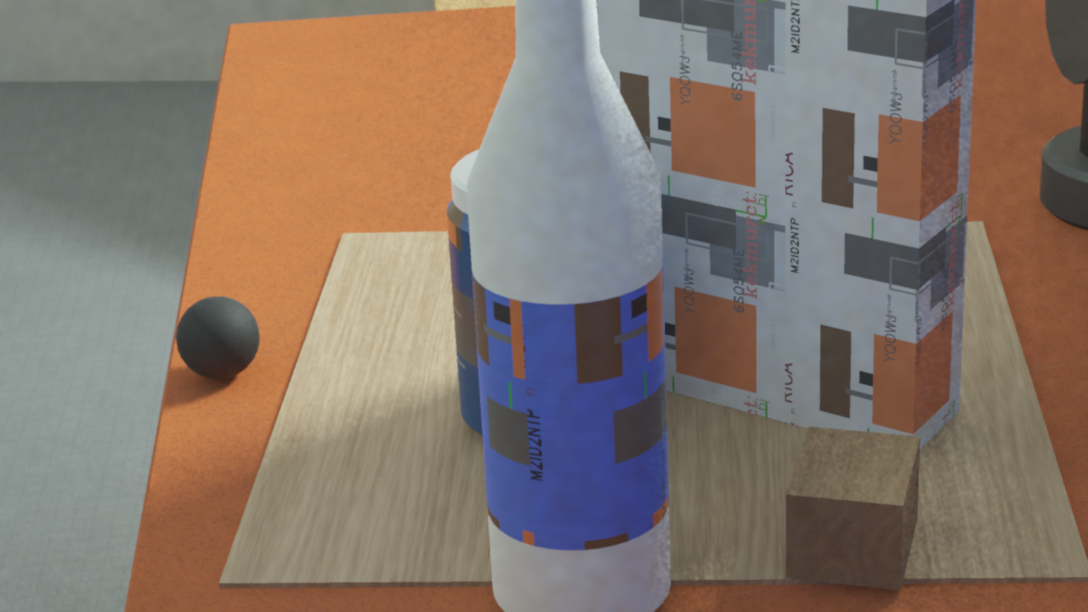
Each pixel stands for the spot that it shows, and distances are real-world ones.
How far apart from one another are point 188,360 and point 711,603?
332 millimetres

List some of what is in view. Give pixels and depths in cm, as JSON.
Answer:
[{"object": "ball", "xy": [218, 337], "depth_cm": 110.6}]

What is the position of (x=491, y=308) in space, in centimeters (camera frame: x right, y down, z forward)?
(-2.0, 0.1, 85.4)

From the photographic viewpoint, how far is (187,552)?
3.208 feet

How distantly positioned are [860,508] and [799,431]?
0.468 ft

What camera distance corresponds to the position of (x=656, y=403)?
0.877m

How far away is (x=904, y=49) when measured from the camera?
94.0 centimetres

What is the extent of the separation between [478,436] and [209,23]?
2.726 meters

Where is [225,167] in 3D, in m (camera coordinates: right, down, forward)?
(-0.204, -0.089, 1.404)

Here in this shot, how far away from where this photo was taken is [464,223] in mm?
1006

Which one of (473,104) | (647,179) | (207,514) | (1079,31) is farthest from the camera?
(473,104)

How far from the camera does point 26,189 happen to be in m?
3.307

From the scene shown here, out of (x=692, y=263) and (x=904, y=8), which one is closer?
(x=904, y=8)

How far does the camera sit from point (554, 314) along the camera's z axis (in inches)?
33.03

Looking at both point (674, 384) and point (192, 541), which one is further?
point (674, 384)

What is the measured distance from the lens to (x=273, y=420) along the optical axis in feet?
3.570

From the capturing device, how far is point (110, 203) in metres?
3.239

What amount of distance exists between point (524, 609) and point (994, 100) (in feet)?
2.224
